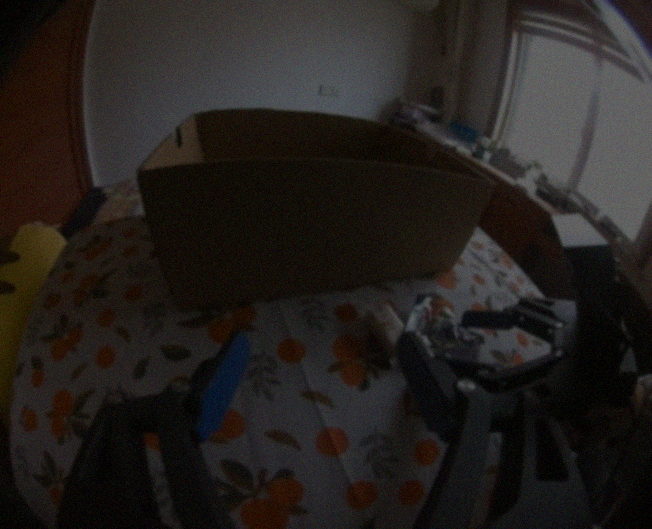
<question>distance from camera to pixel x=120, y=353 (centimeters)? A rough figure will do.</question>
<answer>14</answer>
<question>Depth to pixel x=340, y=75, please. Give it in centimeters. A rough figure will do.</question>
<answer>151</answer>
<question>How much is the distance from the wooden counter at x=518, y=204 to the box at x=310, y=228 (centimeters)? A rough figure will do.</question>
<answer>138</answer>
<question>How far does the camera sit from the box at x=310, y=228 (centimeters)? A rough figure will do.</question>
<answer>17</answer>
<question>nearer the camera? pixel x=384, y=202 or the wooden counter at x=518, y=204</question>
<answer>pixel x=384, y=202</answer>
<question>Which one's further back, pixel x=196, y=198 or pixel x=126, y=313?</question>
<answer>pixel x=126, y=313</answer>
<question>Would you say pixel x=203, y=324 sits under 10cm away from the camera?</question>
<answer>no</answer>
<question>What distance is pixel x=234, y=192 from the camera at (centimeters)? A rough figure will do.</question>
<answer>13</answer>
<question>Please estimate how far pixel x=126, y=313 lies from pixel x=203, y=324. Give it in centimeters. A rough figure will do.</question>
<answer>8</answer>
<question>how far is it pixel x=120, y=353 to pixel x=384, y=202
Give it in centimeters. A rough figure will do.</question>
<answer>23</answer>
